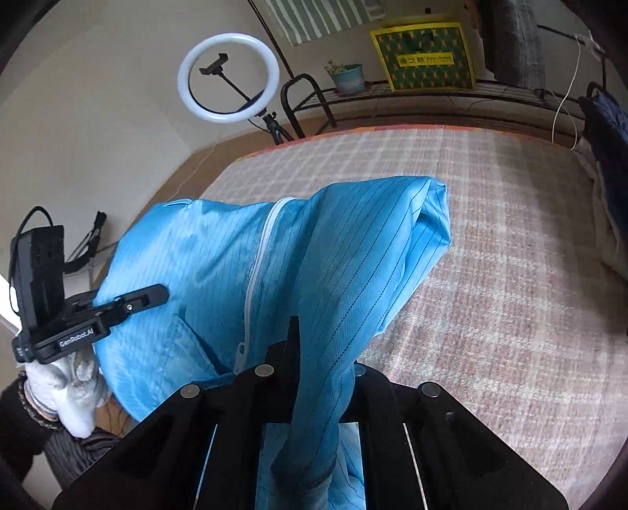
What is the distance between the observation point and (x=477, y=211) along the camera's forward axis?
23.0cm

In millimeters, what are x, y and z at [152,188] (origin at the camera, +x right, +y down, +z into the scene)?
(-1855, -849, 2326)

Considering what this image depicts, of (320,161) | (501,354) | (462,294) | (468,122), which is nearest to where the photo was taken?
(501,354)

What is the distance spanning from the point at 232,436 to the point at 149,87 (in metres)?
3.223

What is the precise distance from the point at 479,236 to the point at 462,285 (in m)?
0.065

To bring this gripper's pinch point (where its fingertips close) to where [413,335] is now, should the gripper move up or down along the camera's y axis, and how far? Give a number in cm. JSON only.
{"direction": "down", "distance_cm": 3.0}

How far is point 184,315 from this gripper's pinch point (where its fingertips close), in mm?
107

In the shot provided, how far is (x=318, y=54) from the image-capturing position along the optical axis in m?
1.023

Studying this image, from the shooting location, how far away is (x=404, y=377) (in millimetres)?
176

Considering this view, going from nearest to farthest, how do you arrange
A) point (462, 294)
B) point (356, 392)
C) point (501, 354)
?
point (356, 392) → point (501, 354) → point (462, 294)

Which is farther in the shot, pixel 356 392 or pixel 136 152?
pixel 136 152

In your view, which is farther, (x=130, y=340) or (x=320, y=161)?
(x=320, y=161)

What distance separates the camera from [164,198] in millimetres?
1984

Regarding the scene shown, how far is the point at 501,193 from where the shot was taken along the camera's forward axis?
8.82 inches

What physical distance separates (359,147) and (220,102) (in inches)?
80.73

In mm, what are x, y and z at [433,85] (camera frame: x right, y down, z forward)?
(452, -636, 621)

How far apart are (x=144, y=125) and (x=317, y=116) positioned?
6.955ft

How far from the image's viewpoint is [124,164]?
195.4 centimetres

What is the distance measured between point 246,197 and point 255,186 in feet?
0.108

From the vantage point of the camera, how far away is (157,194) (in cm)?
221.8

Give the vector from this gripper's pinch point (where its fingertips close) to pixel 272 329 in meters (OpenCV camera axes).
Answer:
(-0.022, 0.004, 0.007)

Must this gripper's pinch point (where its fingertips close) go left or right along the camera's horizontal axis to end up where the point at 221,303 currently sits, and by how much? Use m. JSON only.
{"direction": "left", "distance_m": 0.064}

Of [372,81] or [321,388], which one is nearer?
[321,388]

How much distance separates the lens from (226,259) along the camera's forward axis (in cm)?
16.9

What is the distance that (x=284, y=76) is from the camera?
125.4 cm

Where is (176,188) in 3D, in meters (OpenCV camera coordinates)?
(-1.255, -0.685, 1.973)

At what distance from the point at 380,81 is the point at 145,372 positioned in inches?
50.69
